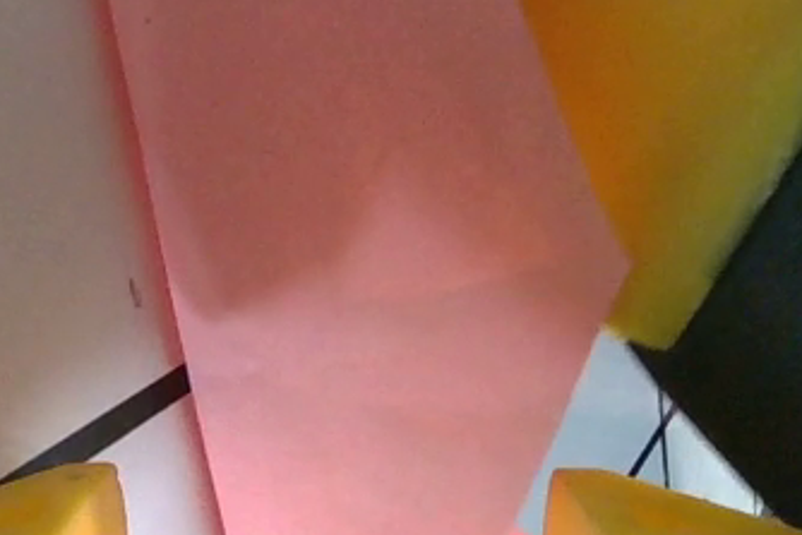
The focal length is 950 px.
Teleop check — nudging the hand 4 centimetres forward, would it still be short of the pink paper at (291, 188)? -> No.
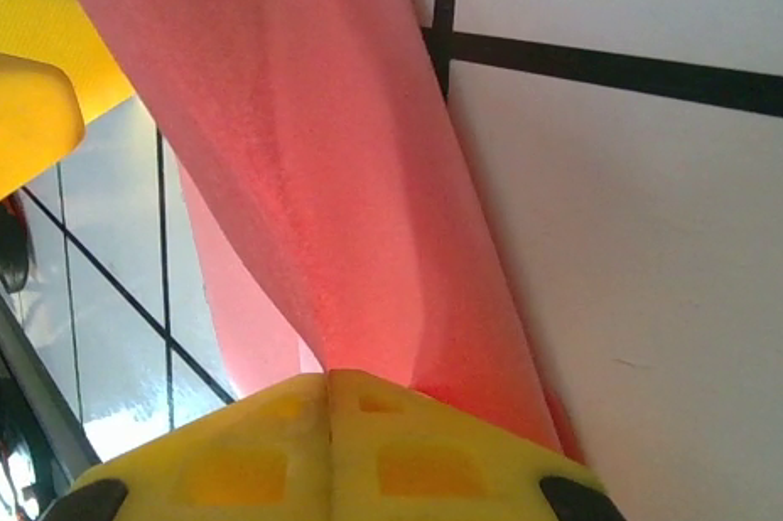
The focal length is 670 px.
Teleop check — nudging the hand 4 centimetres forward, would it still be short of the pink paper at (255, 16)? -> Yes.
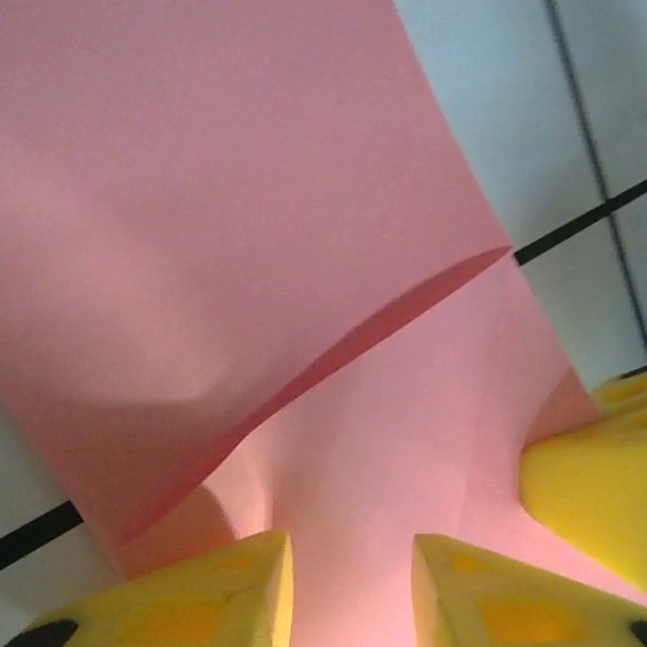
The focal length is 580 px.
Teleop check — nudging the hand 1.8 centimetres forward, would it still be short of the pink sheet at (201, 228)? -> Yes.
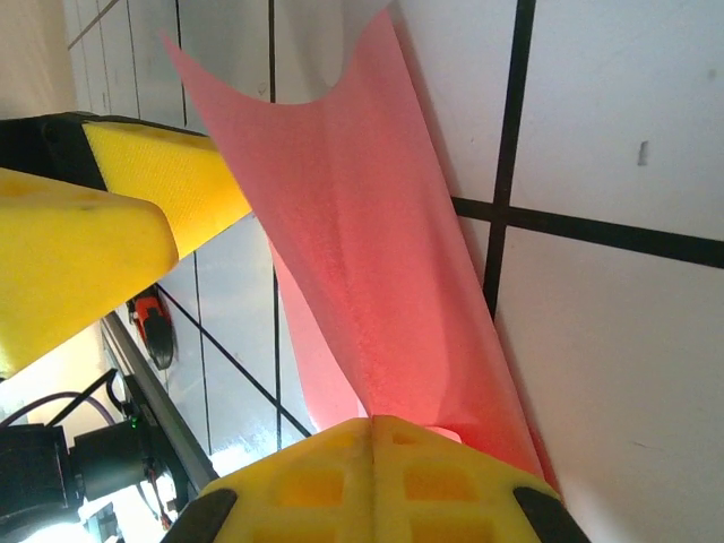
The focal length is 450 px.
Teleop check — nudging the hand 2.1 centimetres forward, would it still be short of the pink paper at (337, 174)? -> Yes.
